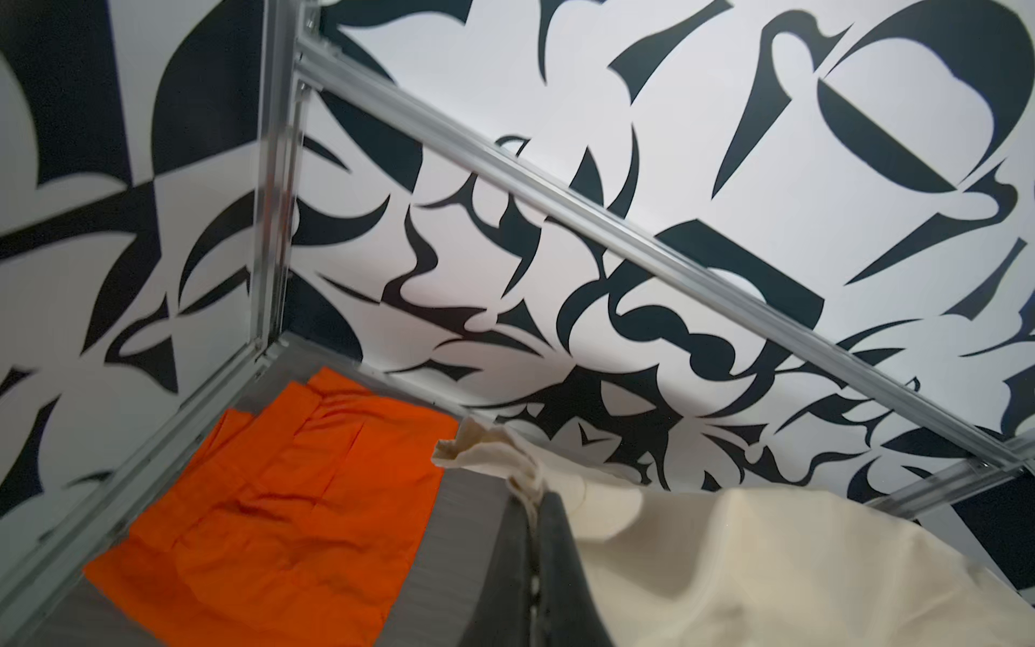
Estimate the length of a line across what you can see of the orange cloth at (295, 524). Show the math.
Physical span ≈ 26.8 cm
Opposite edges: (179, 479), (408, 569)
Apparent span = √((408 - 179)² + (569 - 479)²) = 246 px
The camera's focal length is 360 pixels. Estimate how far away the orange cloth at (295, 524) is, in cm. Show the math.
Depth = focal length × physical span / apparent span = 360 × 26.8 / 246 = 39.2 cm
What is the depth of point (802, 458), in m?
0.698
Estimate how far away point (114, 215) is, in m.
0.302
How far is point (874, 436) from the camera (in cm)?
64.8
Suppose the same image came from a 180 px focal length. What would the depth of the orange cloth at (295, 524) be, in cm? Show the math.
Depth = focal length × physical span / apparent span = 180 × 26.8 / 246 = 19.6 cm
